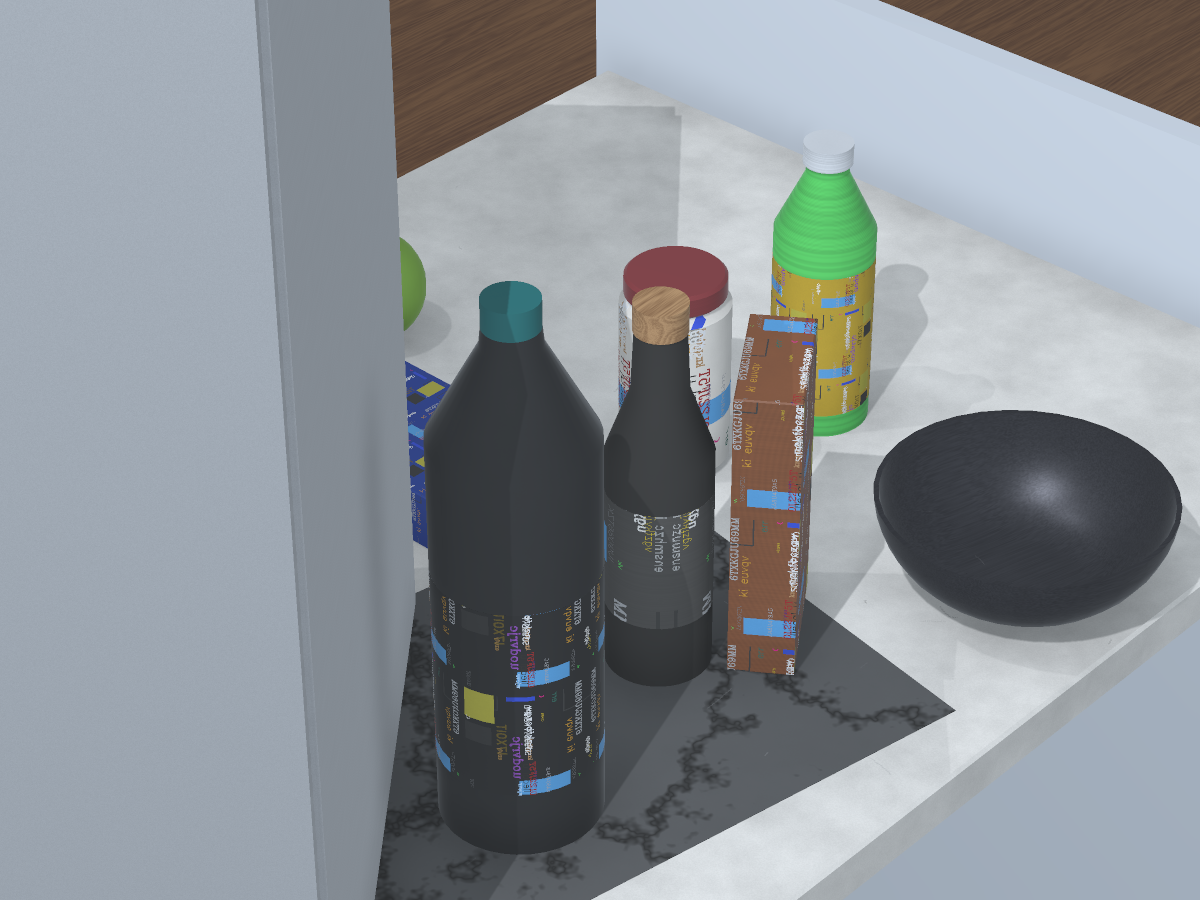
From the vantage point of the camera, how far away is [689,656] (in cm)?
180.0

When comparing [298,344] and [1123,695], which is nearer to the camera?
[298,344]

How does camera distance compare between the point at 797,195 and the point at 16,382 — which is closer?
the point at 16,382

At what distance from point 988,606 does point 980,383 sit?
0.286m

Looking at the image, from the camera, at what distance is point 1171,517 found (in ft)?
6.068

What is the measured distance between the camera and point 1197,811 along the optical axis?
7.540ft

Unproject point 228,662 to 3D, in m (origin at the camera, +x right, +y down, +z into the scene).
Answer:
(-0.155, 0.089, 1.370)

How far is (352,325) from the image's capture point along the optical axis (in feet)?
4.958

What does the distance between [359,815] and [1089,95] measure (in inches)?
30.75

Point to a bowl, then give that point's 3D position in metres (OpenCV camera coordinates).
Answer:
(1026, 515), at (0.250, 0.038, 1.921)

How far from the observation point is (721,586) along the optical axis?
74.03 inches

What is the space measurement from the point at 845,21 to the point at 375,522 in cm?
71.6

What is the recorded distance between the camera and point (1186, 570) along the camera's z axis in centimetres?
189.2

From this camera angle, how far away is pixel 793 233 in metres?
1.937

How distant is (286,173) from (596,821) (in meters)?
0.550

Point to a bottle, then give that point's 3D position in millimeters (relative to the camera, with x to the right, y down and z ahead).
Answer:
(829, 276), at (136, -103, 1940)

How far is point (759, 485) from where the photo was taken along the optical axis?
5.718ft

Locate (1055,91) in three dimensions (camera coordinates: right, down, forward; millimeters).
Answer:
(292, -230, 2105)

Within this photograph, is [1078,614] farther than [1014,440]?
No
